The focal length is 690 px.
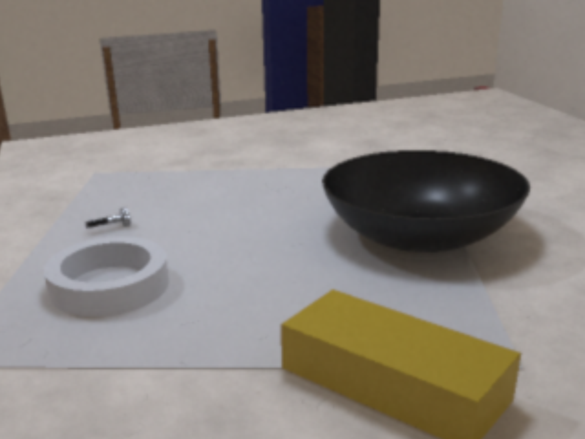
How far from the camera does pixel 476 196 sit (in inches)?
27.52

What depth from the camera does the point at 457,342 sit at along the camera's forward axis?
43.3 centimetres

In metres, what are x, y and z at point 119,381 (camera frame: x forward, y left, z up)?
(0.461, 0.118, -0.110)

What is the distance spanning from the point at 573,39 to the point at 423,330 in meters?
0.73

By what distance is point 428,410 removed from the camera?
402 mm

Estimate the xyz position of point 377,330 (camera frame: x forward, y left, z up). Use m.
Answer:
(0.448, -0.055, -0.072)

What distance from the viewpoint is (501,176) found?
684 mm

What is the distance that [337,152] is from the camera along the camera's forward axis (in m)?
0.92

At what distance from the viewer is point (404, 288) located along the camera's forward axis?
22.59 inches

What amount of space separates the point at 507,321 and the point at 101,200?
1.512 feet

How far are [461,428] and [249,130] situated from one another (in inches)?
27.45

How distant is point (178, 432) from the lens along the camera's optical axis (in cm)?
41.2

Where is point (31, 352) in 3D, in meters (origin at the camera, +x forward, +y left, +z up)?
(0.492, 0.191, -0.097)

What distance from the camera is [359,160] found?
719mm

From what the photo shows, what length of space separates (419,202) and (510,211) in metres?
0.14

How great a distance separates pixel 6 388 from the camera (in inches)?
17.87
